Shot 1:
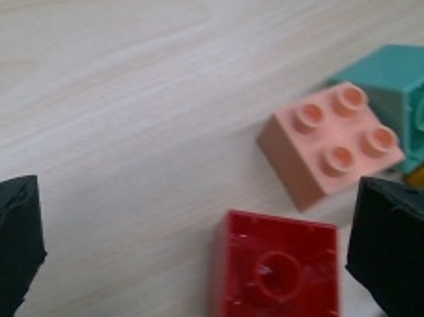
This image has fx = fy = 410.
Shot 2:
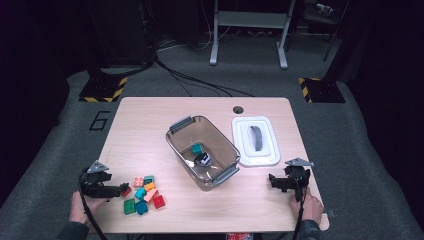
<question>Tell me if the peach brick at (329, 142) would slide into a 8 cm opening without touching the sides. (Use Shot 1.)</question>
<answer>yes</answer>
